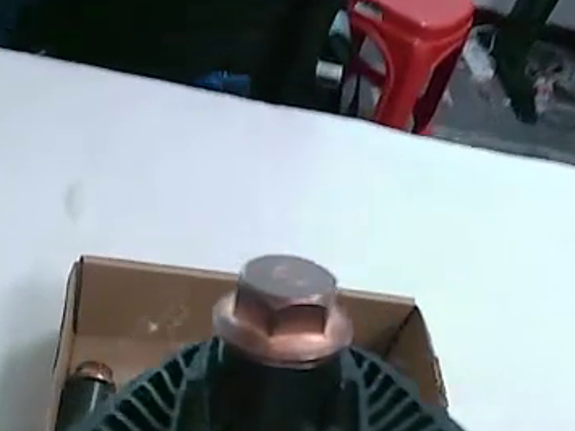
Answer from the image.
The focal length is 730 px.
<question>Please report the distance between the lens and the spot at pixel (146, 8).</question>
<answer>616 millimeters</answer>
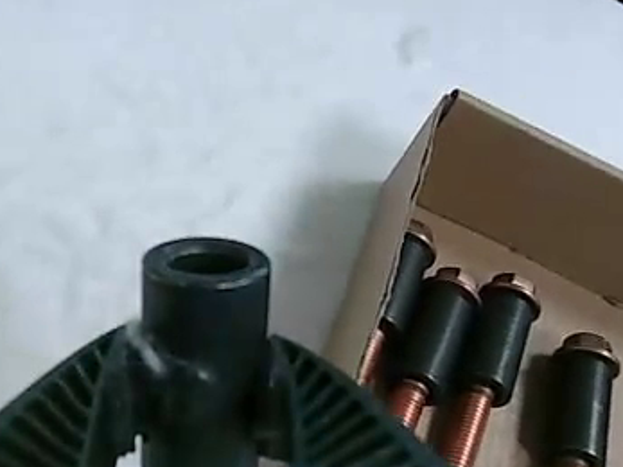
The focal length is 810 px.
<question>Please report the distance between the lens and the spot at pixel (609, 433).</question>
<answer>261 millimeters</answer>
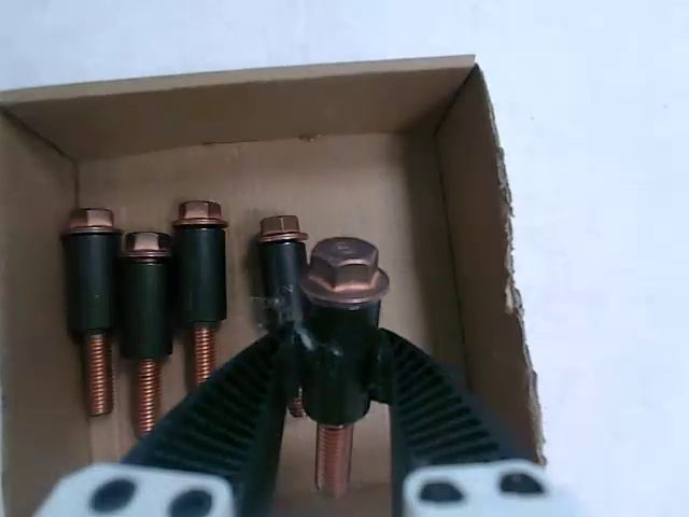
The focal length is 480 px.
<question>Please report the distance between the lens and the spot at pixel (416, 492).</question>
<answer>75 millimeters</answer>
